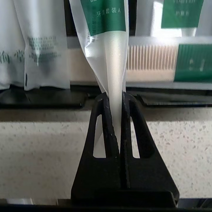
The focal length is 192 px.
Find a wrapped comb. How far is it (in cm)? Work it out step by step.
Pixel: (184, 63)
Edge pixels: (196, 89), (197, 36)
Apparent span = √((197 - 196)² + (89 - 36)²) = 53 px
True span ≈ 3.8 cm
Distance = focal length · true span / apparent span = 192 · 3.8 / 53 = 13.8 cm
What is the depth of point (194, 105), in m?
0.134
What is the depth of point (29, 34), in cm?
13.0
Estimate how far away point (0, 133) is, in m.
0.205
